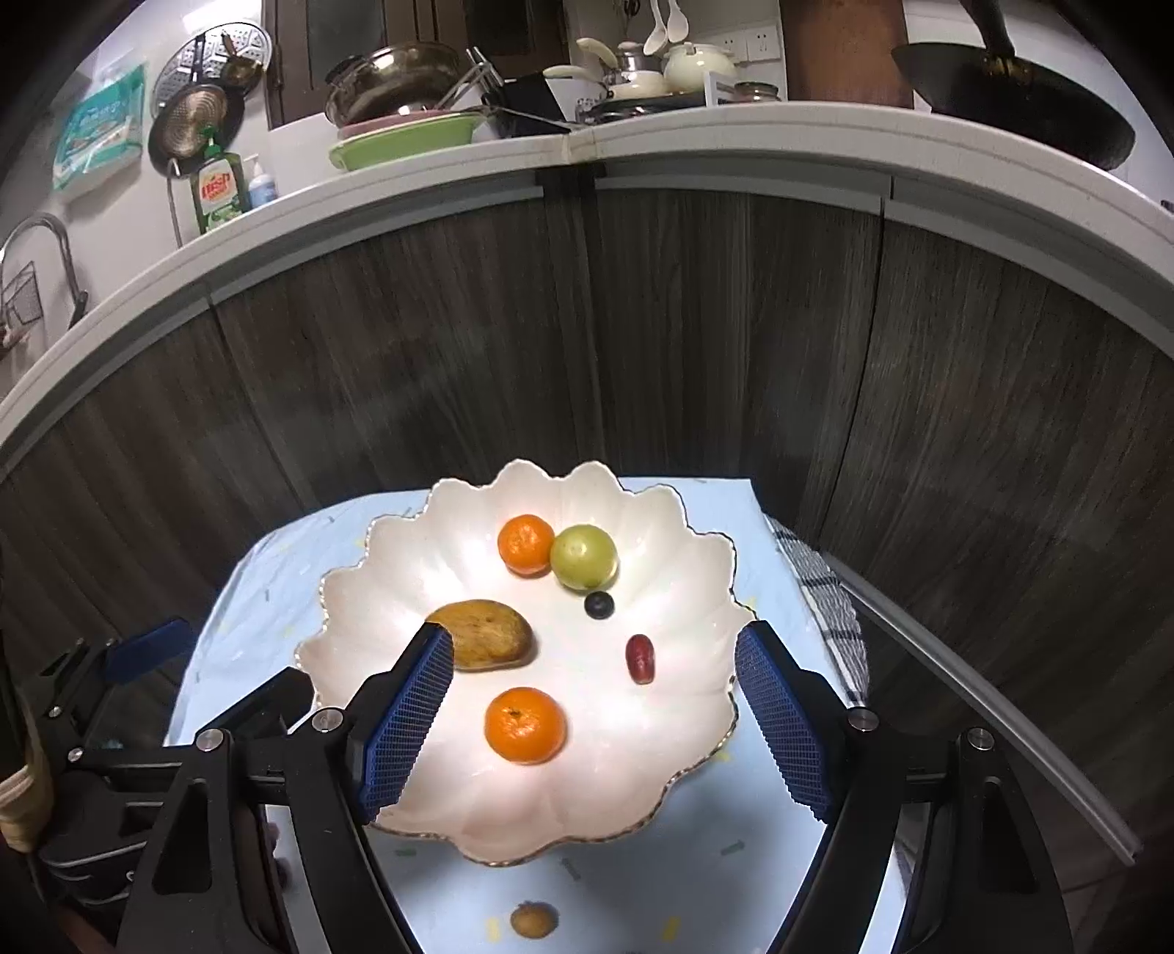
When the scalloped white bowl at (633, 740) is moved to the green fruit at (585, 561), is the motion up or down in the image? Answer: up
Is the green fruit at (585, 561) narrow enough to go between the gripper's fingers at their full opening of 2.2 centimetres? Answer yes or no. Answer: no
